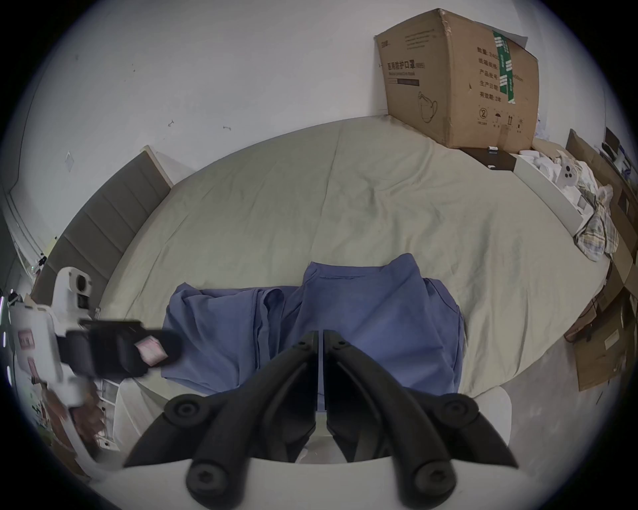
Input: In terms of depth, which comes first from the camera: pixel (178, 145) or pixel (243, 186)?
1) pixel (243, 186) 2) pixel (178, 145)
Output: 1
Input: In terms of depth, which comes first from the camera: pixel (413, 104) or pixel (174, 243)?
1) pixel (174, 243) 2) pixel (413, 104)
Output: 1
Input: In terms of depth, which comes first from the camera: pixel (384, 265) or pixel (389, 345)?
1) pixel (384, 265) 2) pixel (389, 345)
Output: 2
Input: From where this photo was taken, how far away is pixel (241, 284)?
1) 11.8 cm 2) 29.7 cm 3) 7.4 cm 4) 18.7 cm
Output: 2
